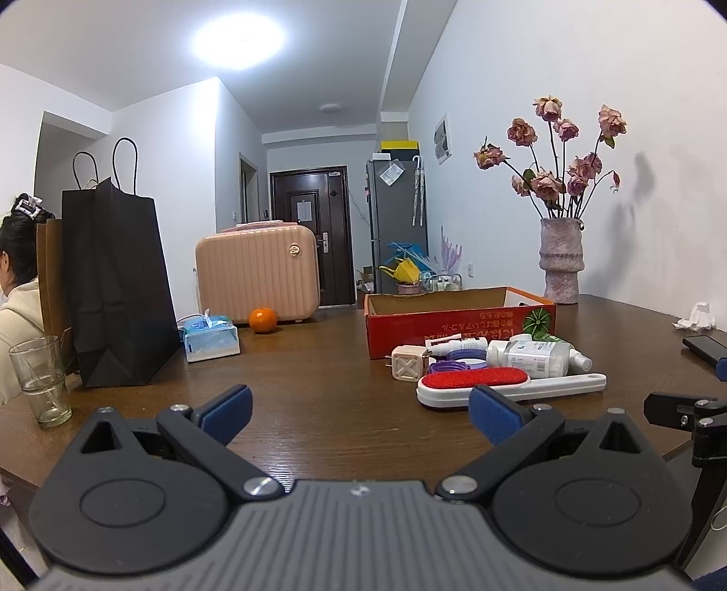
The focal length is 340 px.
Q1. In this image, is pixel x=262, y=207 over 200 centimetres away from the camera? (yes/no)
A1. Yes.

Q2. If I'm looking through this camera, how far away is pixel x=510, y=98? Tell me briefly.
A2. From where the picture was taken, pixel x=510, y=98 is about 128 centimetres away.

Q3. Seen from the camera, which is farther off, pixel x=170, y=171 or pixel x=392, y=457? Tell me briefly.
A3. Checking pixel x=170, y=171 against pixel x=392, y=457, the farther from the camera turns out to be pixel x=170, y=171.

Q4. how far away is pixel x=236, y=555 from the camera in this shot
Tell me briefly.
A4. Pixel x=236, y=555 has a depth from the camera of 4 centimetres.

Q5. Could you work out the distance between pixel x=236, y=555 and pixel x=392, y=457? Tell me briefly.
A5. The distance from pixel x=236, y=555 to pixel x=392, y=457 is 25 centimetres.

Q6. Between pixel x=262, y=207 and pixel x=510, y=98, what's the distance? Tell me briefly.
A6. The vector from pixel x=262, y=207 to pixel x=510, y=98 has a length of 388 centimetres.

